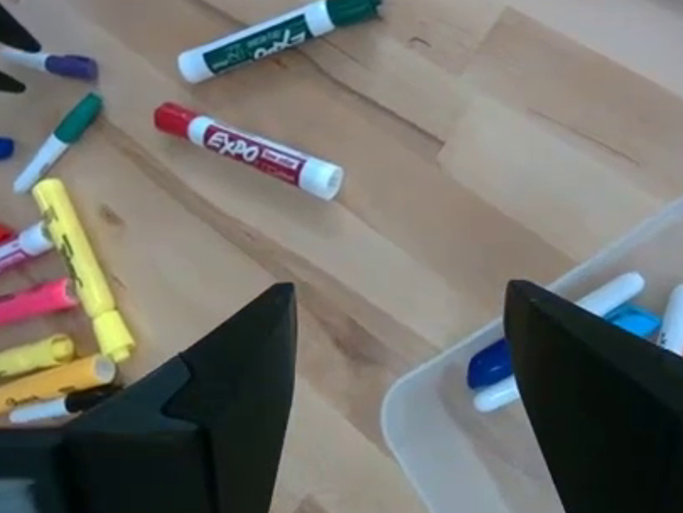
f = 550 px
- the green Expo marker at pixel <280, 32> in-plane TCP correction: Left: 5.3 cm, up: 4.6 cm.
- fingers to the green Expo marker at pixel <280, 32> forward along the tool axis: 21.6 cm.
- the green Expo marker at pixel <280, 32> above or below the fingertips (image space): Above.
